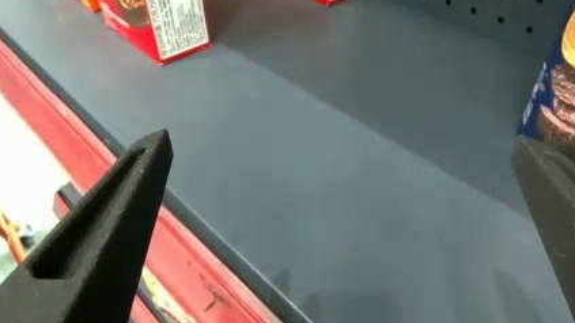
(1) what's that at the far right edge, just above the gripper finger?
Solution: a dark blue food package
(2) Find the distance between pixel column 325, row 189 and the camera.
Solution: 0.262 m
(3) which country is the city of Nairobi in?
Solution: Nairobi is in Kenya.
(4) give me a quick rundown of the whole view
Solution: A mostly empty grey shelf with a red front edge runs diagonally across the view. A few packaged goods sit around its edges, including a red one at the top left and a dark blue one at the right. Two black gripper fingers reach in from the left and right sides, with nothing between them.
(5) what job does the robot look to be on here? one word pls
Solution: Restocking
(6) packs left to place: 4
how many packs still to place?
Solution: 4 packs
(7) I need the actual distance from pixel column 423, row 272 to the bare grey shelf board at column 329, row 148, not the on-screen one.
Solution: 0.100 m
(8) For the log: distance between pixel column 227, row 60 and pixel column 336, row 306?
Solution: 0.226 m
